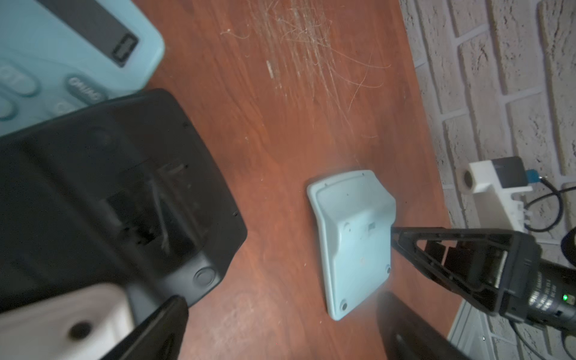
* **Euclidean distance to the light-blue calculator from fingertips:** 15.6 centimeters.
